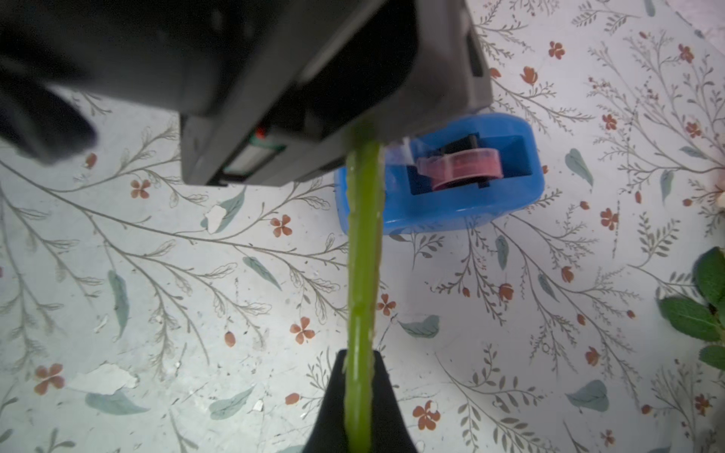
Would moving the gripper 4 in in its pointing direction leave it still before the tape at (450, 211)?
nope
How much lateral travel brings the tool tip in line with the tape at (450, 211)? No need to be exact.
0.05 m to the right to line up with the tape at (450, 211).
